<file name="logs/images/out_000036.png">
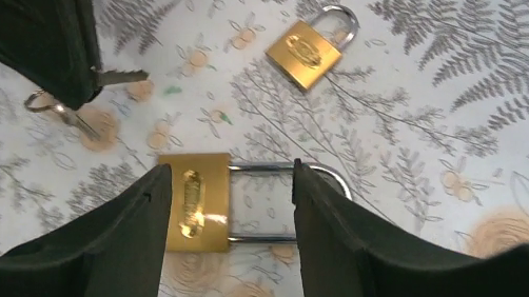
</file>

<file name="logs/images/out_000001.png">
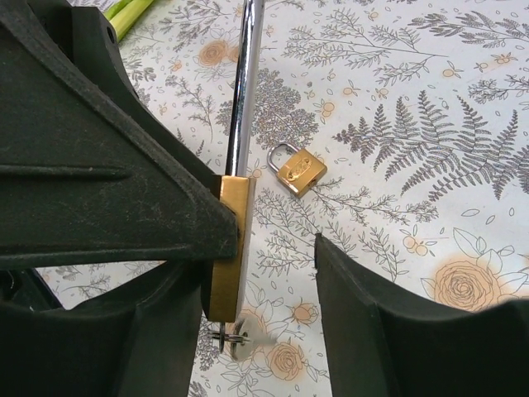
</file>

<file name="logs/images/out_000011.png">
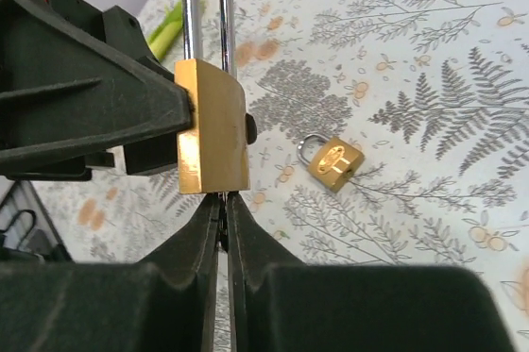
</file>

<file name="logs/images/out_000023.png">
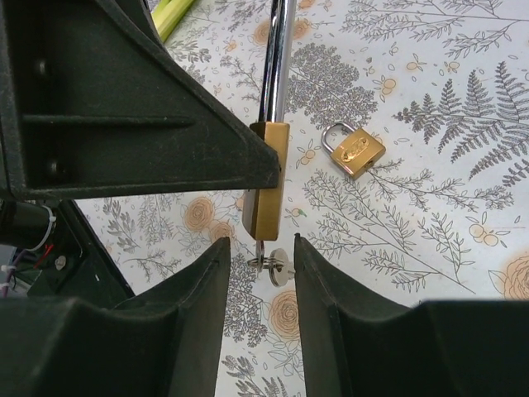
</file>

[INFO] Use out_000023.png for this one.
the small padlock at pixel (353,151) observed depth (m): 0.276
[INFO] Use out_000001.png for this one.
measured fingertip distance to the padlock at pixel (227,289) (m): 0.053
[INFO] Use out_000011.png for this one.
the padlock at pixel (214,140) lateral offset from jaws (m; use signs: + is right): -0.003
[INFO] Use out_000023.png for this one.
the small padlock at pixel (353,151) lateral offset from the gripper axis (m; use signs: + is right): +0.077
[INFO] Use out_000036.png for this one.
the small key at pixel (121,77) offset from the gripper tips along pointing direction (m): 0.046
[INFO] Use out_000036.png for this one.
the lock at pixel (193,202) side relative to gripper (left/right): left
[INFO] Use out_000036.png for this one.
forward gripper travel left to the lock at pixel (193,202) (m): 0.035
